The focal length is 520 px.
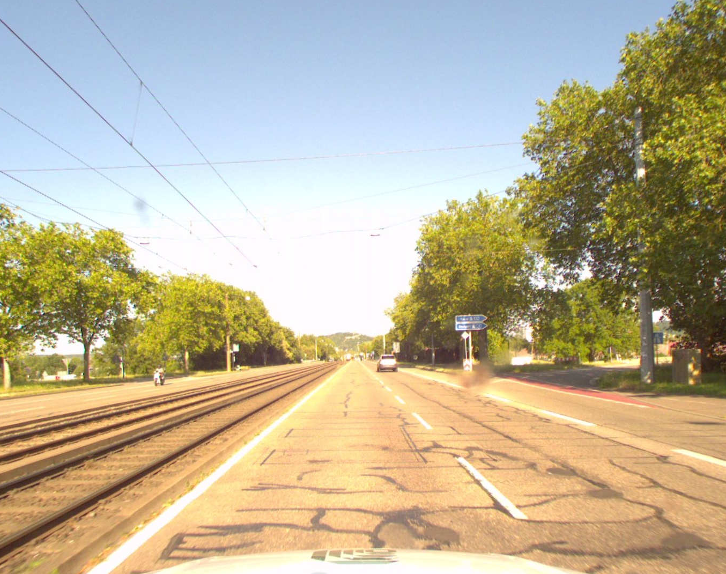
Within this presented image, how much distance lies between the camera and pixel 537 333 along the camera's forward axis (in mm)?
55026

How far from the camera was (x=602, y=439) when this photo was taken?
9.01 meters

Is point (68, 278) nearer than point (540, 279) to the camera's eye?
Yes

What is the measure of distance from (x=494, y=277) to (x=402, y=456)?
41.5m

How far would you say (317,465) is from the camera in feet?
23.1

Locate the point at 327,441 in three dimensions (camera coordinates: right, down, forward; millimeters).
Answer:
(-640, 2740, 9031)

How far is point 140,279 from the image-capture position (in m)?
45.8

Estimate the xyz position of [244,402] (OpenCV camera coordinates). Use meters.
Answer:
(-4.73, 4.53, 20.18)

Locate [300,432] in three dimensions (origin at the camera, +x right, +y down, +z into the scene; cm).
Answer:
(-128, 295, 1035)

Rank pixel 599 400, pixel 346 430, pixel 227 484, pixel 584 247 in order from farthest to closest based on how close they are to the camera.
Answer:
pixel 584 247, pixel 599 400, pixel 346 430, pixel 227 484

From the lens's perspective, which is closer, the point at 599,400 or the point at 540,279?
the point at 599,400

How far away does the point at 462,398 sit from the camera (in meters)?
18.0

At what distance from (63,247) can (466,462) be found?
43785 millimetres

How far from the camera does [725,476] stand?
6.21 meters

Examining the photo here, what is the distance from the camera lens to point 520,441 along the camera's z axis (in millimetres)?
8898

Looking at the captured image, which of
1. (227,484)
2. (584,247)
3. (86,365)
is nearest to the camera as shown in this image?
(227,484)

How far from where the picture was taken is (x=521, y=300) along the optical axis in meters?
51.6

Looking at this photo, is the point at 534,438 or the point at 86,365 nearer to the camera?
the point at 534,438

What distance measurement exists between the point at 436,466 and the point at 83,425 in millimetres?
11199

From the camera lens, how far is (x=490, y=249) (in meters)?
46.9

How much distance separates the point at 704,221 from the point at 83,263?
134 ft

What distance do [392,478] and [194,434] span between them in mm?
6799

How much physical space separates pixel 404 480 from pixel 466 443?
9.20 ft
